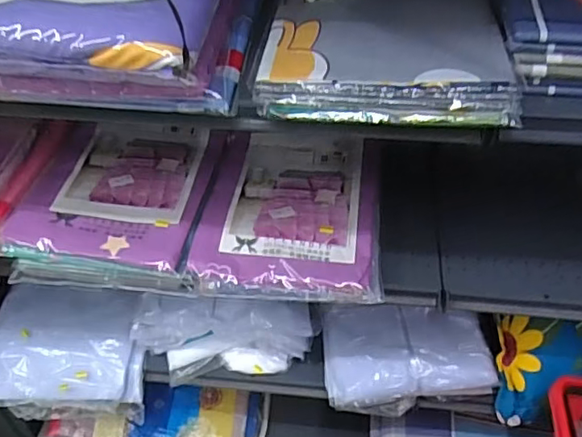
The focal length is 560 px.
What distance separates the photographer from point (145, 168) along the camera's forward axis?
0.969 m

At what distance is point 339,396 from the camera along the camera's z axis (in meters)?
1.061

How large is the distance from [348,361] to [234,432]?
0.453 meters

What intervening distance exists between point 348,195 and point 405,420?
675mm

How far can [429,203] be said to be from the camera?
1042mm

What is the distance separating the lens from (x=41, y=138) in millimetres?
1018

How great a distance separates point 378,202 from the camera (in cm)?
97.0

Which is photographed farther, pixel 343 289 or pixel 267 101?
pixel 343 289

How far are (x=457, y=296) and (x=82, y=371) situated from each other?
75.5 cm

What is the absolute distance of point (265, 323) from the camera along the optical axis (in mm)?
1094

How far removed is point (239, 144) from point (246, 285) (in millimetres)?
304

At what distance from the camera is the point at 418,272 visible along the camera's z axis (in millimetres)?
894

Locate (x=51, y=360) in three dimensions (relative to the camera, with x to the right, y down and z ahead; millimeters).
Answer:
(-484, 286, 1129)

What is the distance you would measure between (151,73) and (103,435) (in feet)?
3.703

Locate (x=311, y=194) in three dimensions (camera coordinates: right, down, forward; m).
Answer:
(0.035, -0.040, 0.939)

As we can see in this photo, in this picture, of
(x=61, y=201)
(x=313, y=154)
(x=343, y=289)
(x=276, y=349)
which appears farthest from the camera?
(x=276, y=349)

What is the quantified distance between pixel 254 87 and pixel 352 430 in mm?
1048

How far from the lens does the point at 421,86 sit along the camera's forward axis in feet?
1.908

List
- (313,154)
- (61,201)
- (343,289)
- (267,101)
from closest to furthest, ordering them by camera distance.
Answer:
1. (267,101)
2. (343,289)
3. (61,201)
4. (313,154)

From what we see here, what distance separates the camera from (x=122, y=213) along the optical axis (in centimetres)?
88.6

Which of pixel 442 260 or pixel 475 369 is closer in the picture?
pixel 442 260

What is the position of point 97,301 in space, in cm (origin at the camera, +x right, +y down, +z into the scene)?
(-40.7, 17.4, 117.5)

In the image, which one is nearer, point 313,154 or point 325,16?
point 325,16
